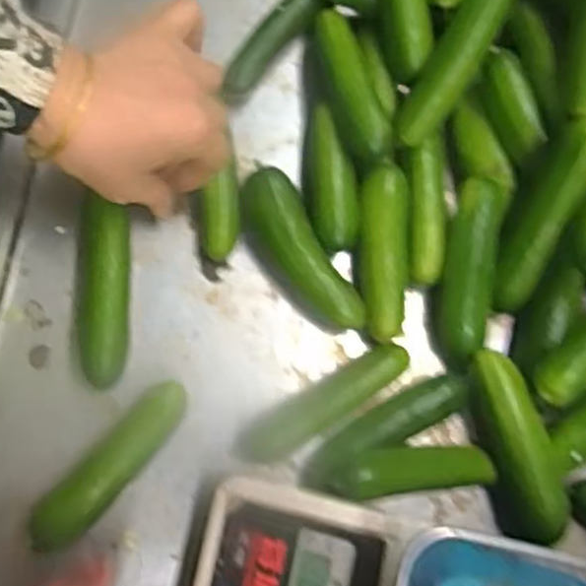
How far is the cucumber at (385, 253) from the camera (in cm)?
48.5
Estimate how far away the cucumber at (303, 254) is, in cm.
49.5
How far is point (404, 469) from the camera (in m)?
0.440
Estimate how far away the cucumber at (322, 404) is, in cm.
48.1
